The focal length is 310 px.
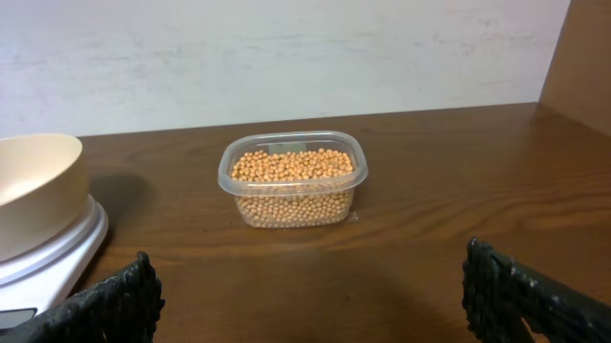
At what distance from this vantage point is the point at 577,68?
1.804 feet

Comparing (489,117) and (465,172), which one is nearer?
(465,172)

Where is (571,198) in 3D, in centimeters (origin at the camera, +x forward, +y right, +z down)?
(37.0, 32.4, 3.5)

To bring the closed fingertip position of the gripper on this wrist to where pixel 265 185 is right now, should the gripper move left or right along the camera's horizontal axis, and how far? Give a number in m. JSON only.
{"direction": "left", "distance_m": 0.035}

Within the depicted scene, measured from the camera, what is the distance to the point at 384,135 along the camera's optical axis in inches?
21.10

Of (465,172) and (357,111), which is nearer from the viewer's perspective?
(465,172)

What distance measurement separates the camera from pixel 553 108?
601mm

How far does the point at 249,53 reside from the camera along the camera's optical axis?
21.34 inches

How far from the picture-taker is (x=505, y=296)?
2.84 inches

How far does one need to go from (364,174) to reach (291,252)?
110mm

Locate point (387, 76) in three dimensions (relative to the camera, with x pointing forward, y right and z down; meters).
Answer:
(0.584, 0.159, -0.176)

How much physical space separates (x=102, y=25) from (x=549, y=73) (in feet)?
2.693

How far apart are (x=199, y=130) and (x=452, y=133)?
461 mm

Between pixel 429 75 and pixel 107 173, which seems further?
pixel 429 75

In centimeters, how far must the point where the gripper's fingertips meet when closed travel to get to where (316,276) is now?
20.9

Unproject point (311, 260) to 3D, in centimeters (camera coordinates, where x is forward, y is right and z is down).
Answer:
(30.9, 0.9, 9.1)

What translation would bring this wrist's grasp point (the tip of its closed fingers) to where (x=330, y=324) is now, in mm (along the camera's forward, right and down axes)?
(157, 23, 91)

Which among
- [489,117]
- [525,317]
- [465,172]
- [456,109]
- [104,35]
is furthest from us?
[456,109]

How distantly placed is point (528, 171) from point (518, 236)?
14.7 centimetres

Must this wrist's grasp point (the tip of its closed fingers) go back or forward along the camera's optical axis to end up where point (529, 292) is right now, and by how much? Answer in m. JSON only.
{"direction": "back", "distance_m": 0.029}

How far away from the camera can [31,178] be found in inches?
14.17

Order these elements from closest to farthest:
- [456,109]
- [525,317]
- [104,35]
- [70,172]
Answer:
[525,317]
[70,172]
[104,35]
[456,109]

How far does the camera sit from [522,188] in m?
0.393

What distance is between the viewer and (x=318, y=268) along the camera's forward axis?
0.990 ft

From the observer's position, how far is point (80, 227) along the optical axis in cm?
31.2

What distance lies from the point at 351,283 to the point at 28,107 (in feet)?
2.113

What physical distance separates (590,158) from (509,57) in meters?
0.243
